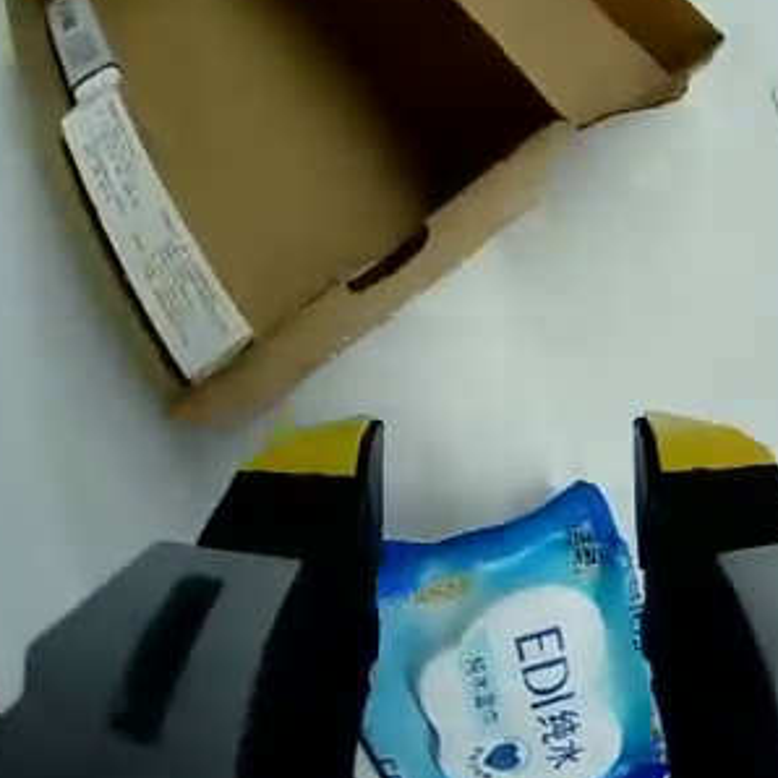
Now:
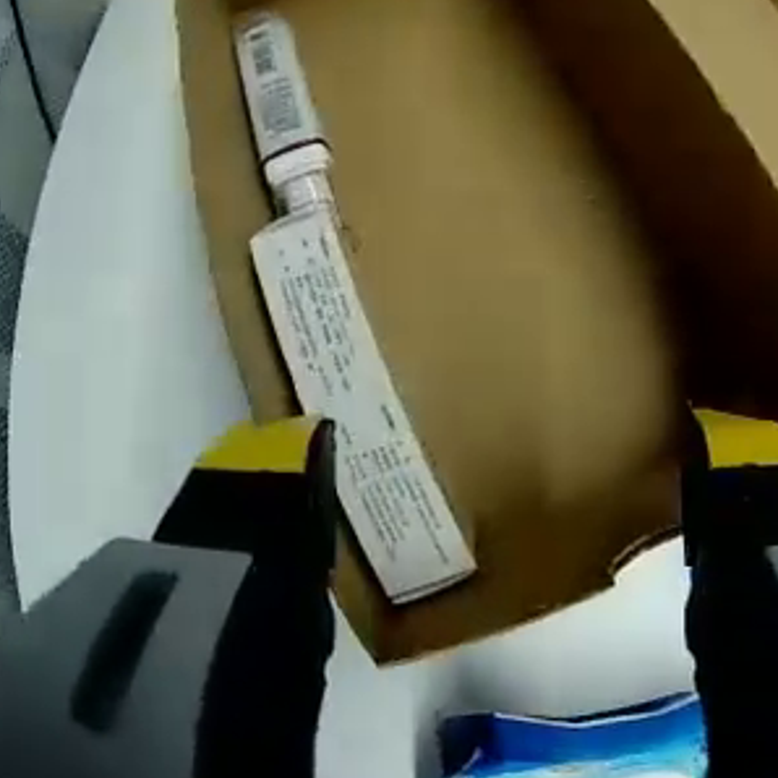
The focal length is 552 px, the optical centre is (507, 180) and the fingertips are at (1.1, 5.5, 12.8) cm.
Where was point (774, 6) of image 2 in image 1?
out of view
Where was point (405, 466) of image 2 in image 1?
[183, 253]
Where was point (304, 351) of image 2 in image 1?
[102, 185]
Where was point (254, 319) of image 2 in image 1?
[64, 165]
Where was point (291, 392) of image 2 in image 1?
[94, 218]
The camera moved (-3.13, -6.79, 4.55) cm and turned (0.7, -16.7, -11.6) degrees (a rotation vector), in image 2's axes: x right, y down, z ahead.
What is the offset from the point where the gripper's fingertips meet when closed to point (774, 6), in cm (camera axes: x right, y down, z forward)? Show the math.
Same point in image 1: out of view, so can't triangulate
Estimated depth ≈ 27.4 cm
Right of the camera ≈ 15.1 cm
Down from the camera ≈ -9.8 cm
From the fingertips = (right, down, depth) - fingertips = (15.1, -9.8, 27.4) - (1.1, 5.5, 12.8) = (14.0, -15.3, 14.6) cm
Is that point where the fingertips would close? no
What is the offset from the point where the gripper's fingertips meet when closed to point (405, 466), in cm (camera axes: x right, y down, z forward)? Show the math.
Same point in image 1: (183, 253)
Lens distortion: too large to triangulate
Estimated depth ≈ 13.4 cm
Right of the camera ≈ -2.8 cm
Down from the camera ≈ 7.8 cm
From the fingertips = (right, down, depth) - fingertips = (-2.8, 7.8, 13.4) - (1.1, 5.5, 12.8) = (-3.9, 2.3, 0.6) cm
Is that point where the fingertips would close? no
